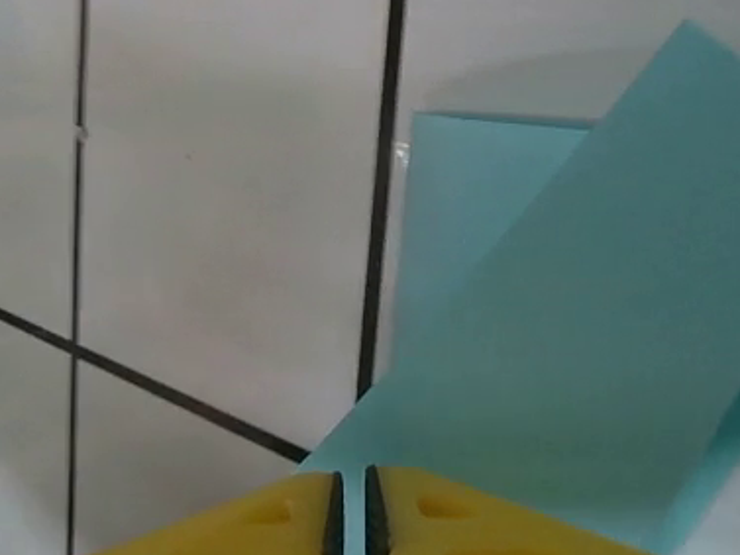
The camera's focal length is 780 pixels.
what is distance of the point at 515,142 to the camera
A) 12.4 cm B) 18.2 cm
A)
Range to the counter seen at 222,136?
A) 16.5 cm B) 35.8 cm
A)
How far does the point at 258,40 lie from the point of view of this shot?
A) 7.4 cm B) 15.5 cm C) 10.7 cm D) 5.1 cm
B)
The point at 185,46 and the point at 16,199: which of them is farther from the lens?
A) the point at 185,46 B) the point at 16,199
B)
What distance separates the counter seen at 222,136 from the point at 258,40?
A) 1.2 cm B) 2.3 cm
B)
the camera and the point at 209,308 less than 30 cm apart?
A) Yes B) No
A)
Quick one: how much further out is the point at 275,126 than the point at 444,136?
2.4 cm.
